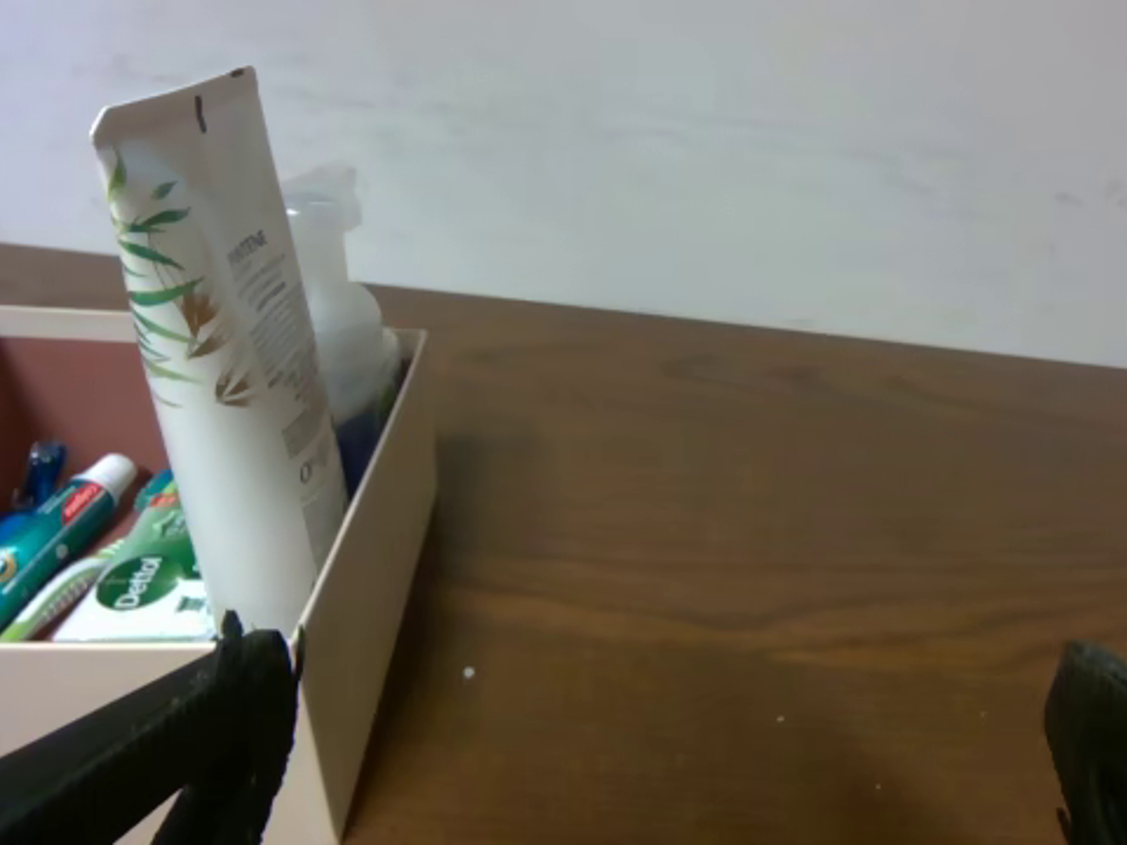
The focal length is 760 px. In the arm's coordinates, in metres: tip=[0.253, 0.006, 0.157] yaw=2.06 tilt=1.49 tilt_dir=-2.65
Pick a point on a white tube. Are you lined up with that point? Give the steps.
White tube: pixel (219, 353)
Going straight down, the gripper lands: below the image
Gap right in the image ≈ -0.111 m
Gap up in the image ≈ 0.102 m
Image right, in the arm's axes = (cos(yaw), sin(yaw)) = (cos(2.06), sin(2.06)) = (-0.470, 0.883)
Image up, in the arm's axes = (-sin(yaw), cos(yaw)) = (-0.883, -0.470)
Move = gap right × image right + gap up × image up = -0.111 × (-0.470, 0.883) + 0.102 × (-0.883, -0.470) = (-0.038, -0.146) m
Goal = tip + move = (0.253, 0.006) + (-0.038, -0.146) = (0.215, -0.140) m
Distance to move = √((-0.038)² + (-0.146)²) = 0.151 m
Lined up (within 0.02 m)? 0.151 ≥ 0.02, so no
